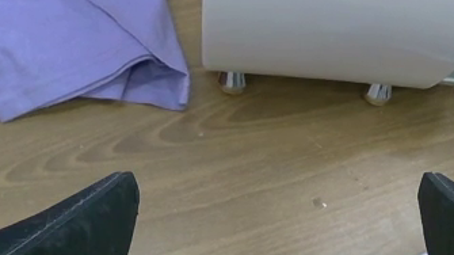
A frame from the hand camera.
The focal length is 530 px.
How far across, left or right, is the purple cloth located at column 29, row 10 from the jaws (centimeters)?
left 20.2 cm
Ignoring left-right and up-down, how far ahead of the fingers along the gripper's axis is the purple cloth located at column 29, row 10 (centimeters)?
24.3 cm
